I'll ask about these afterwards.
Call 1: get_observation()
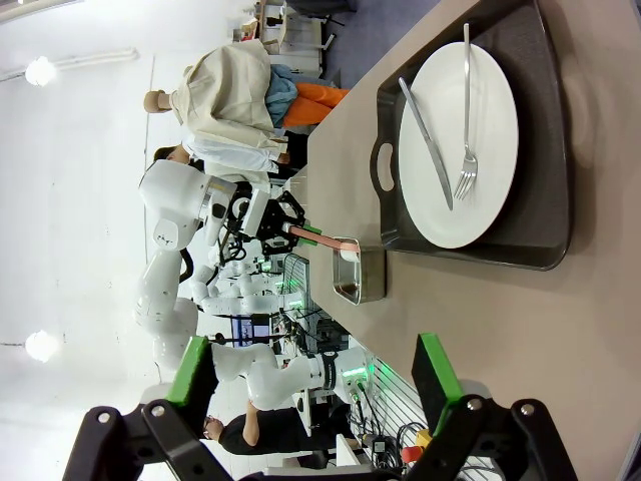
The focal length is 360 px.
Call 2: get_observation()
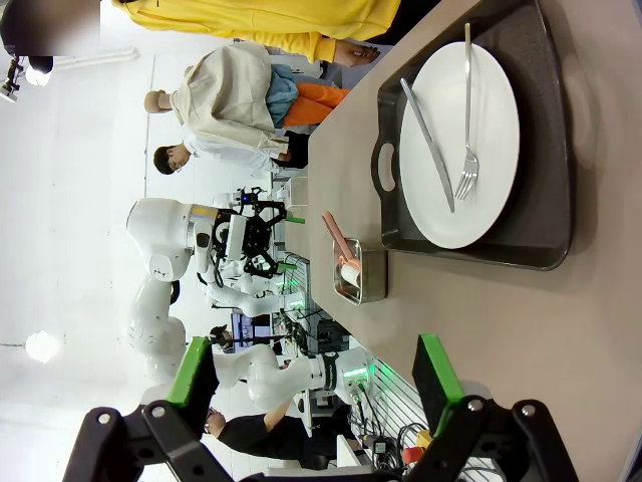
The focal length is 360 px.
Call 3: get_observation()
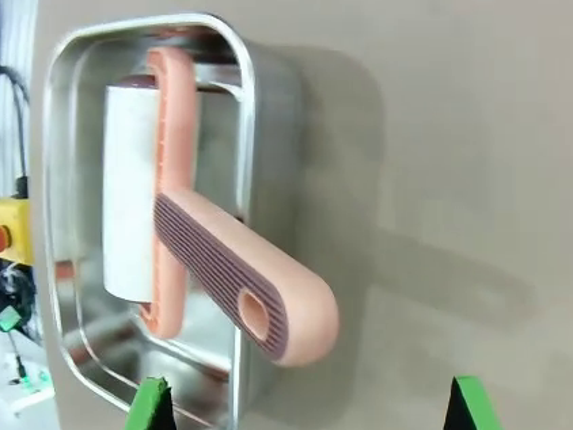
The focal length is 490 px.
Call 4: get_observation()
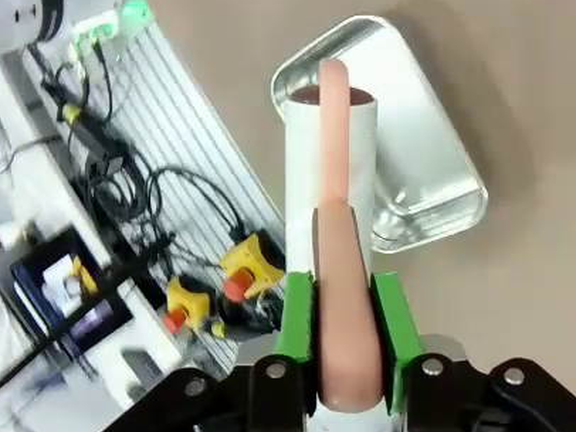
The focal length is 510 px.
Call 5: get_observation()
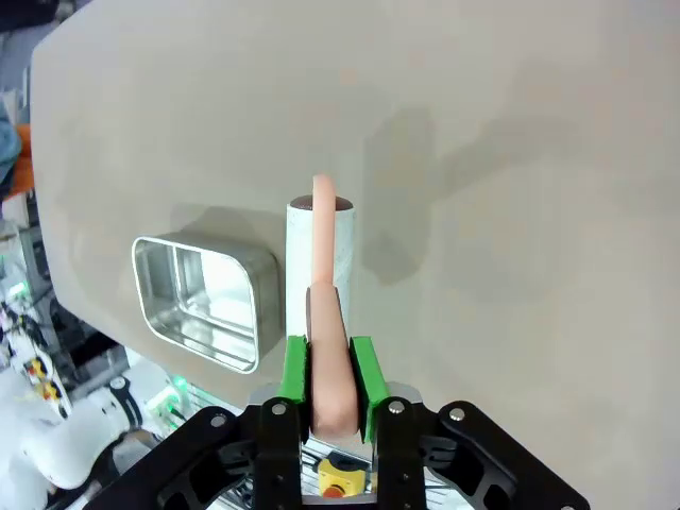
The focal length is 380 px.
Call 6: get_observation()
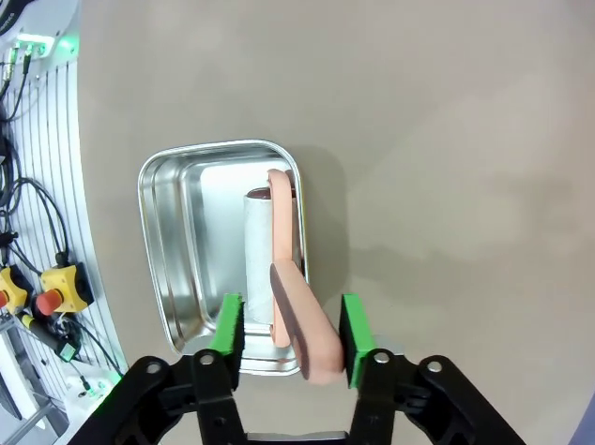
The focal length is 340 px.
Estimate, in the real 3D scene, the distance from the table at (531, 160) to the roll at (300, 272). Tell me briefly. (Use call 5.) About 18.4 cm, straight-line.
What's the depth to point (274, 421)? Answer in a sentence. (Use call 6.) Its depth is about 34.3 cm.
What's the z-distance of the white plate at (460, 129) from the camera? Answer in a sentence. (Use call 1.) It's about 41.0 cm away.
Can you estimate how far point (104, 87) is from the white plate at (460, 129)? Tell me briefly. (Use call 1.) Around 403.4 cm, point to point.
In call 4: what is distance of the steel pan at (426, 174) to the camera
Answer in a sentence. It's roughly 44.3 cm from the lens.
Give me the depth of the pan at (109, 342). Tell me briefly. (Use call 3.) Looks like 27.0 cm.
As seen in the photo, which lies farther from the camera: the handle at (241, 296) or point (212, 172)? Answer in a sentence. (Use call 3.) Point (212, 172) is further away.
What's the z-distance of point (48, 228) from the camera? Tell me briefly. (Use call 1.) About 309.3 cm.
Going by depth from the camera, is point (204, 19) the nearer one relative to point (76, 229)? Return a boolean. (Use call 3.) True
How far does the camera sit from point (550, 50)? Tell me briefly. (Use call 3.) Roughly 16.0 cm from the viewpoint.
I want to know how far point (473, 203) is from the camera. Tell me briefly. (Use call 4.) Maybe 39.2 cm.
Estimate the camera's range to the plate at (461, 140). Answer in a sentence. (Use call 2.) It's roughly 41.0 cm from the lens.
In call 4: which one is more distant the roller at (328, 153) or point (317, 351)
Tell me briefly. the roller at (328, 153)
